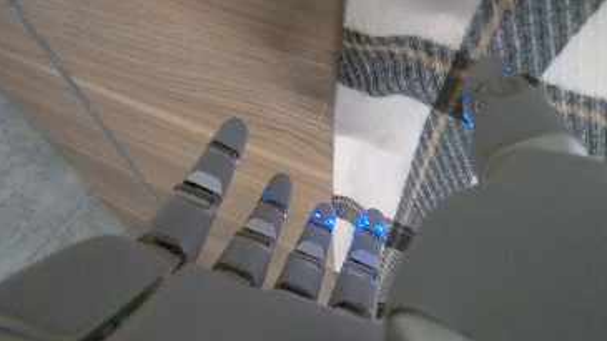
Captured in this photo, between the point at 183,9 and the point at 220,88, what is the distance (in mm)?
61

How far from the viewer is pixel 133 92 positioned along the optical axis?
0.386 m

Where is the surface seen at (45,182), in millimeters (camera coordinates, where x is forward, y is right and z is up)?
(682, -454, -22)

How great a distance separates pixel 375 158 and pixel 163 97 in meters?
0.218

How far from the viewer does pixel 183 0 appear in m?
0.258

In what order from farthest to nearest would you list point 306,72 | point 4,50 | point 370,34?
1. point 4,50
2. point 306,72
3. point 370,34

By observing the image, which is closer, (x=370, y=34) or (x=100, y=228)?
(x=370, y=34)

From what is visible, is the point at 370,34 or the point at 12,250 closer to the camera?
the point at 370,34

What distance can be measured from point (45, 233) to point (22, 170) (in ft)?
0.411

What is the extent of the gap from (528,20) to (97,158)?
617 mm

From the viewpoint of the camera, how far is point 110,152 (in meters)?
0.548

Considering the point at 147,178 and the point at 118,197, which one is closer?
the point at 147,178

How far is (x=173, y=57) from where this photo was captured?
0.308 meters

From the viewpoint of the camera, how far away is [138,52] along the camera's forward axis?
328 mm

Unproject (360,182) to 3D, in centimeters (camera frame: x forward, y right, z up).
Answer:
(28.6, 4.5, -0.9)

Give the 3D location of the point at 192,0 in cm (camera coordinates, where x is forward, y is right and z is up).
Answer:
(25.5, -7.2, 10.1)

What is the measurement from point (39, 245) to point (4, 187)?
0.128 metres

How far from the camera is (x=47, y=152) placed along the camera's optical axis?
67.1 cm

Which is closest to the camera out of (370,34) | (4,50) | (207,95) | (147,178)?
(370,34)

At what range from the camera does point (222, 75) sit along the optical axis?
0.966 ft

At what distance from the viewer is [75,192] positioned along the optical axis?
0.739m

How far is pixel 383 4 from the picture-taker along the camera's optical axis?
0.588ft
